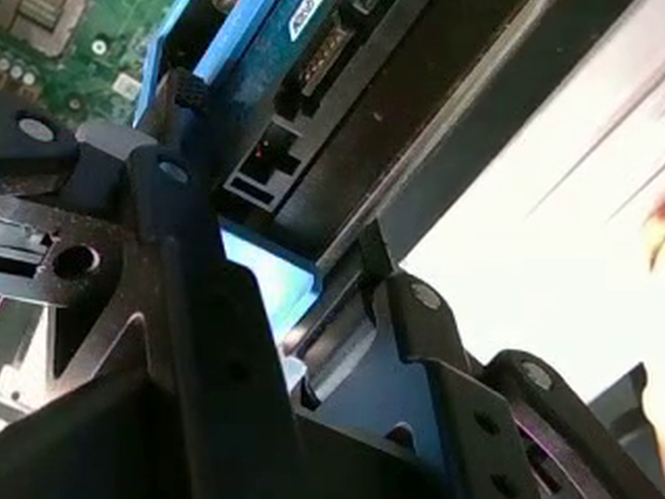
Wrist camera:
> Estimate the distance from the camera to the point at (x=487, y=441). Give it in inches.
roughly 3.8 inches
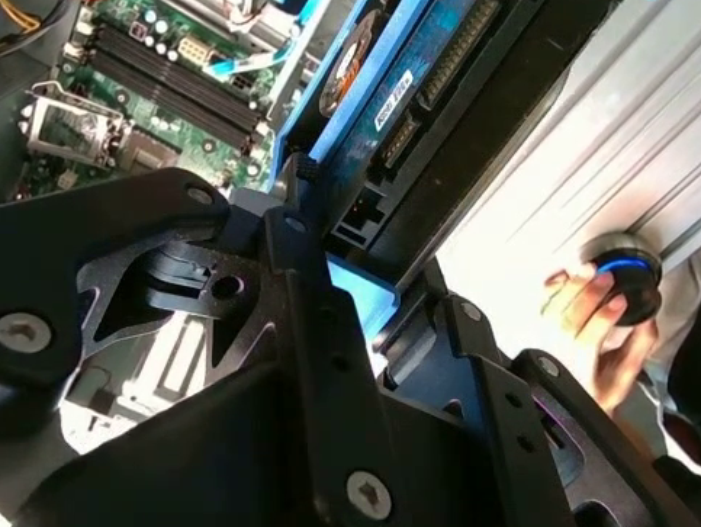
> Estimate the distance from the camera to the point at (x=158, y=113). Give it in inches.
roughly 17.4 inches
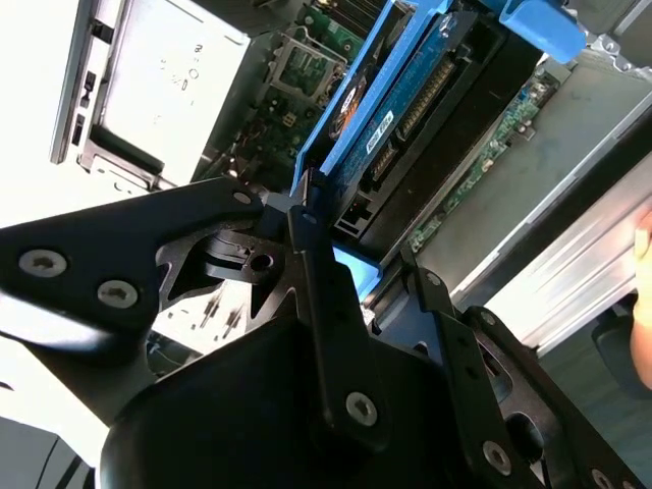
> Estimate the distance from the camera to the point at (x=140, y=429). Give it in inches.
roughly 2.1 inches
